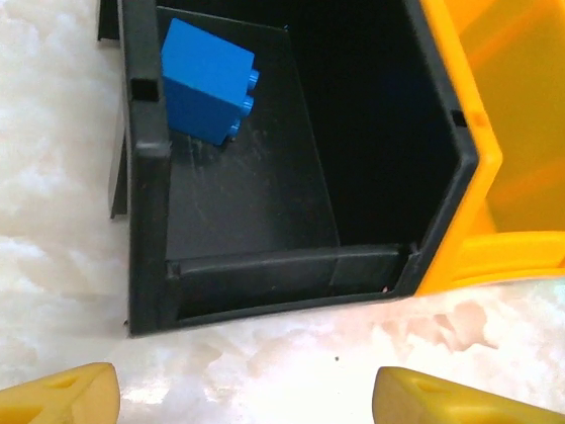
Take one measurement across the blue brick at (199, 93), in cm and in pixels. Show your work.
Actual size ~ 4.5 cm
Edges: (184, 134), (221, 37)
Apparent size = sqrt((221 - 184)**2 + (134 - 37)**2) = 104 px
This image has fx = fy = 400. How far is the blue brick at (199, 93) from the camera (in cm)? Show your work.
Distance = focal length * actual size / apparent size = 400 * 4.5 / 104 = 17.3 cm
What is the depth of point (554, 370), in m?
0.23
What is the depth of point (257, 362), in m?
0.17
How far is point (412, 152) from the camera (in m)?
0.16
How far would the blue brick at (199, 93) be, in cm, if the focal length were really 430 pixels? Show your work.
Distance = focal length * actual size / apparent size = 430 * 4.5 / 104 = 18.6 cm
